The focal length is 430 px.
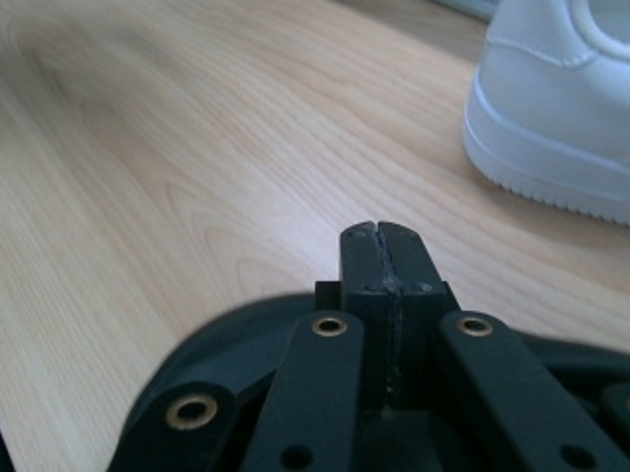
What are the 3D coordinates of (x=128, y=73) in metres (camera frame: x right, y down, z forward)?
(-0.142, -0.124, 0.335)

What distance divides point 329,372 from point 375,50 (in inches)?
11.13

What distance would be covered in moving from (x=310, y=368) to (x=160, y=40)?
14.37 inches

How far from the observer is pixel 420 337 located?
3.08 inches

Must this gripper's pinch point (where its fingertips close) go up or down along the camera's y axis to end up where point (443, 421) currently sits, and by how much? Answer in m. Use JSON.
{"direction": "down", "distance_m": 0.026}

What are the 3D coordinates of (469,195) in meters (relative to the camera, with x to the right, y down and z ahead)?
(0.080, -0.021, 0.216)

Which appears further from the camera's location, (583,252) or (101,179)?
(101,179)

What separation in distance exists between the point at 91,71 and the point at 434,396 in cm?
37.0

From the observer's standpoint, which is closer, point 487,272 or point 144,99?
point 487,272

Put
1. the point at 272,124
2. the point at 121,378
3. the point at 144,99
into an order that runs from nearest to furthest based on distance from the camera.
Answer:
the point at 121,378 < the point at 272,124 < the point at 144,99

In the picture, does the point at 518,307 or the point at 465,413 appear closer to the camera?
the point at 465,413

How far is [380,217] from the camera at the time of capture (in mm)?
220

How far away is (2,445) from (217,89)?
23.3cm

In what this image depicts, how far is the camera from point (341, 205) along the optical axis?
229mm

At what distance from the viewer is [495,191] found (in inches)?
8.46

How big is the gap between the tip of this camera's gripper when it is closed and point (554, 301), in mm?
113

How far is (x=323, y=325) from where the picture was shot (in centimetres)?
7.2

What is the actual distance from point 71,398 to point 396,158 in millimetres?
200

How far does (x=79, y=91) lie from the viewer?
1.097ft

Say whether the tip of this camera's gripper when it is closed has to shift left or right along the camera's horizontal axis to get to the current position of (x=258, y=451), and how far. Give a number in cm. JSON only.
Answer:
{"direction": "left", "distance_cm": 2.2}

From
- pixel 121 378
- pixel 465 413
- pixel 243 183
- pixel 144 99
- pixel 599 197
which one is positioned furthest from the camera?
pixel 144 99

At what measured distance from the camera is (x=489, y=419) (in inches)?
2.06

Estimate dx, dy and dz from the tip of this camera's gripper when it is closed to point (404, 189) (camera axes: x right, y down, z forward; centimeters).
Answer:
(3.2, -3.1, 11.5)

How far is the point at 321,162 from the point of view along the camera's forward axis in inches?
9.79

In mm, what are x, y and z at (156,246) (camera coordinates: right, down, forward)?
(-86, 6, 239)

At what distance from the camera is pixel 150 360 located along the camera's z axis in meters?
0.203

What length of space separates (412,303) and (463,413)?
20 millimetres
